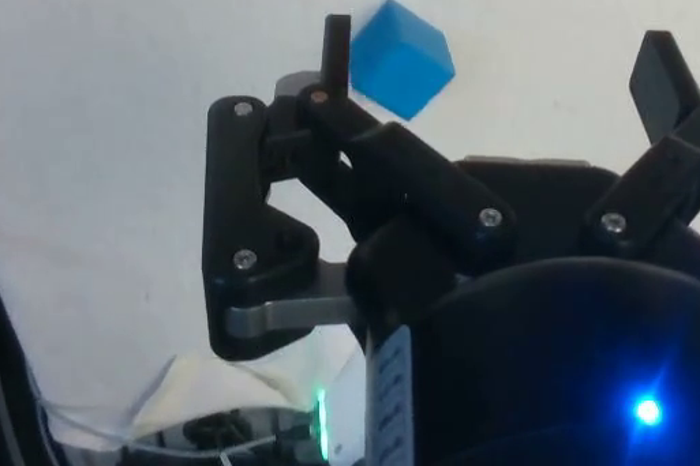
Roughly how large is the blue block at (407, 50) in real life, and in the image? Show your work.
Actual span ≈ 6.6 cm
Endpoints: (374, 100), (427, 22)
Span in pixels = √((427 - 374)² + (100 - 22)²) = 94 px
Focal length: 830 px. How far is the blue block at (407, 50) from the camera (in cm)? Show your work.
Depth = focal length × actual span / span in pixels = 830 × 6.6 / 94 = 58.3 cm
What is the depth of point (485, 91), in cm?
61.5
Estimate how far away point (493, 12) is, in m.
0.57
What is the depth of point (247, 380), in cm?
82.7
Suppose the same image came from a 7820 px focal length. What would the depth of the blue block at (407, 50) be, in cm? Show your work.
Depth = focal length × actual span / span in pixels = 7820 × 6.6 / 94 = 549.1 cm
